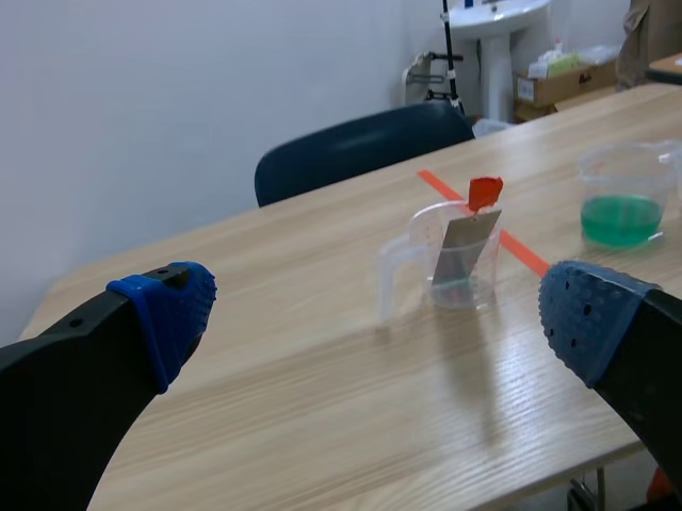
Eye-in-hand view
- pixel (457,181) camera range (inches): 26
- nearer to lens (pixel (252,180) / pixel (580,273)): pixel (580,273)
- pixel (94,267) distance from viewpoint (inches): 28
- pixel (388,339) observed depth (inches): 17
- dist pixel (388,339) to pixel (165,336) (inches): 14
